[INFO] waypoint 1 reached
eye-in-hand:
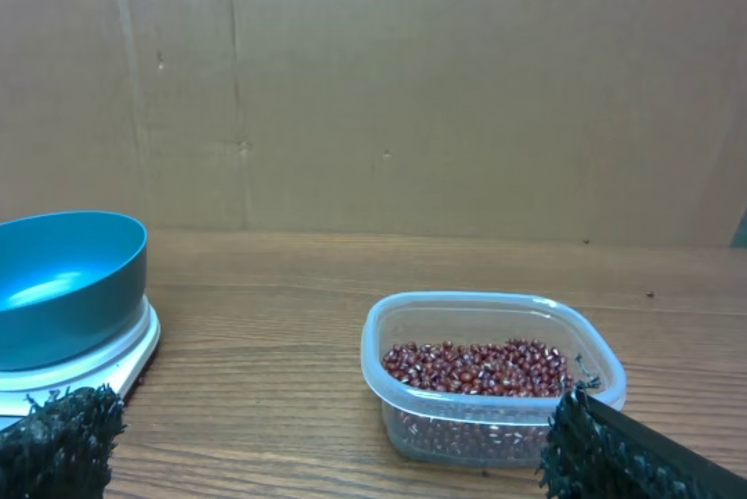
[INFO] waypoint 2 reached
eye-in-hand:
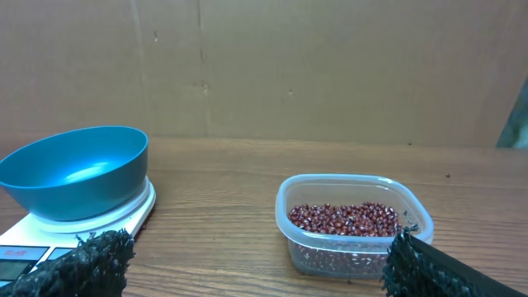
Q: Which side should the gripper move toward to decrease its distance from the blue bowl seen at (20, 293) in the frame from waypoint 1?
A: left
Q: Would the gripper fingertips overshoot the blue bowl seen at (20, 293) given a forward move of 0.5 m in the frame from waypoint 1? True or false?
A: true
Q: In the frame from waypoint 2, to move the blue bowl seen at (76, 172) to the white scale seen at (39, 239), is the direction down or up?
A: down
